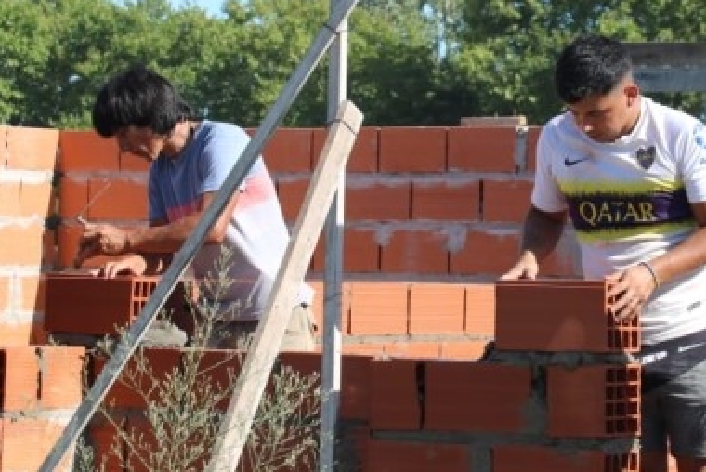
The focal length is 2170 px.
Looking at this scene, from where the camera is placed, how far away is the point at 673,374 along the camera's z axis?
566cm

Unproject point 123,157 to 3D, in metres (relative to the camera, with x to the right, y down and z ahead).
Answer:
(-1.05, -0.36, 10.08)

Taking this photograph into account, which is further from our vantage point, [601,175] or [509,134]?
[509,134]

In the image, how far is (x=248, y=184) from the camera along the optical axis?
7.00m

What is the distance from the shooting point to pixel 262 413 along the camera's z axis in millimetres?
6528

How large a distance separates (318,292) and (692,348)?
11.0 ft

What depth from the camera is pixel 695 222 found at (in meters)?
5.71

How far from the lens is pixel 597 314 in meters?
5.55

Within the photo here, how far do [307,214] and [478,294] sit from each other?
130 inches

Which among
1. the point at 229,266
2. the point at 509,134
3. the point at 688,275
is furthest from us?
the point at 509,134

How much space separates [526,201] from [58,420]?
11.6 feet

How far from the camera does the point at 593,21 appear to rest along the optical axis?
48.9 meters

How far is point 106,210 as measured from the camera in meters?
10.3

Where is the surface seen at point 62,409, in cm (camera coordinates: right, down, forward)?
(-91, 55, 696)

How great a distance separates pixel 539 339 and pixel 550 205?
503 mm

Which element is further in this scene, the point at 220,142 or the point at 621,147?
the point at 220,142

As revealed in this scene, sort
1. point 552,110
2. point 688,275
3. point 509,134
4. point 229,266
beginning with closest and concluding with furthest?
point 688,275 < point 229,266 < point 509,134 < point 552,110

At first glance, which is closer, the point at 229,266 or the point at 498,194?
the point at 229,266

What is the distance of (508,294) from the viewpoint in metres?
5.73

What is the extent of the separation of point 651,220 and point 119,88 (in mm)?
1984

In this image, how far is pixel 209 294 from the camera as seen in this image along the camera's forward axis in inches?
275

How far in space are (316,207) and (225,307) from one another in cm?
139

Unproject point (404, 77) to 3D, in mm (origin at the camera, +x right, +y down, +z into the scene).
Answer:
(1195, -3727, 50970)
